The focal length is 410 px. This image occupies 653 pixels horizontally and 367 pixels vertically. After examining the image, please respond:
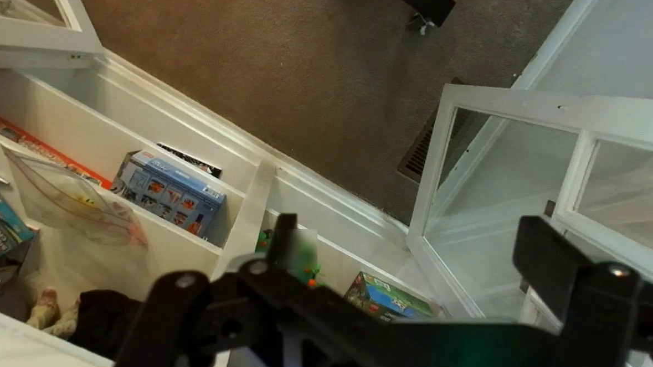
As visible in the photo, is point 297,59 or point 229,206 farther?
point 297,59

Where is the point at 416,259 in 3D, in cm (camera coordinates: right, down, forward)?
(26.0, 22.2, 117.4)

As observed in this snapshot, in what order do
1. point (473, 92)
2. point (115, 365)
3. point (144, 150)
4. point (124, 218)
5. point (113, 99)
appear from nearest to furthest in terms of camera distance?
point (115, 365), point (124, 218), point (144, 150), point (473, 92), point (113, 99)

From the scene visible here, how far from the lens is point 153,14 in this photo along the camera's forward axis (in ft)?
3.755

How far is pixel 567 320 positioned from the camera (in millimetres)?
88

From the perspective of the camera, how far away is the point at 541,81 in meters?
1.195

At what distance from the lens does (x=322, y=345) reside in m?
0.084

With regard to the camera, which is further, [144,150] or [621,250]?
[144,150]

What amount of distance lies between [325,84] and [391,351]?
1.204 metres

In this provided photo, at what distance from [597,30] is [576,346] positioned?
1288 millimetres

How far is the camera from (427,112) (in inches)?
50.55

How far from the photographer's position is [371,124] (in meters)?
1.278

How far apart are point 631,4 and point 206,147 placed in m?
1.161

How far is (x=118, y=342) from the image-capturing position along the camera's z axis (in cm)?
54.9

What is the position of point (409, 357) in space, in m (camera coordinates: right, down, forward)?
(0.015, 0.032, 0.074)

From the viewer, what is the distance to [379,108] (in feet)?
4.153

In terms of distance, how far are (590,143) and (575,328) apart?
592 millimetres

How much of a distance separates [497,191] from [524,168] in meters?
0.095

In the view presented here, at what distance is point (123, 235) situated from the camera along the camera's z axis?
22.52 inches

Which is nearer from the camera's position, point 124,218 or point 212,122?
point 124,218

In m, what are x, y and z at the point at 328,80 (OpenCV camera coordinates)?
(0.005, -0.312, 1.230)

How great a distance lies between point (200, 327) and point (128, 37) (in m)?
1.257

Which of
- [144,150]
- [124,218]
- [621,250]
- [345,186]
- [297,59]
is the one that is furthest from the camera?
[345,186]
